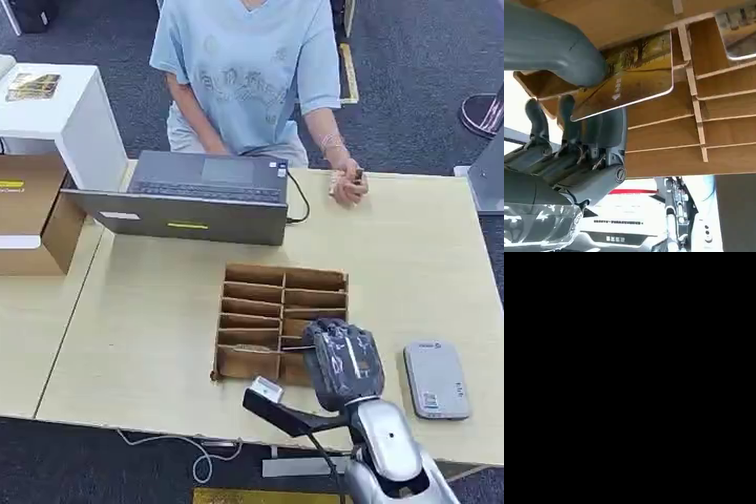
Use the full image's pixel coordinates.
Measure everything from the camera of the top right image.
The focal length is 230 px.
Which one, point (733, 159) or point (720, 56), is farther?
point (733, 159)

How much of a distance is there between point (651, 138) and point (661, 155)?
0.028 m

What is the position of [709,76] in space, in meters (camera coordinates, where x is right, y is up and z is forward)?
(0.048, 0.031, 0.145)

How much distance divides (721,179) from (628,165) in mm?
106

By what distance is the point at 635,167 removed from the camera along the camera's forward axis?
0.713 ft

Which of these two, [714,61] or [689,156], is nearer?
[714,61]

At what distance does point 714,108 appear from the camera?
15.9cm

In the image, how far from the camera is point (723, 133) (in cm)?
17.6

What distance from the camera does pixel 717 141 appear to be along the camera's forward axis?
6.92 inches

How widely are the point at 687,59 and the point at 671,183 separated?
2.092 meters

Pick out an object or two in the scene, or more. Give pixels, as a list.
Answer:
- gold card [630, 78]

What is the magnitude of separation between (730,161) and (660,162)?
0.186 feet

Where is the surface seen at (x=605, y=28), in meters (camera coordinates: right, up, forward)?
(-0.013, 0.052, 0.120)

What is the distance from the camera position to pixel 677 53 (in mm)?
130

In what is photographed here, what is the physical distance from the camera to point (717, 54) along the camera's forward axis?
0.434 feet

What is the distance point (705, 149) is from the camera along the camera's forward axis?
0.598ft

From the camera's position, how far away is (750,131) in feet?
0.564
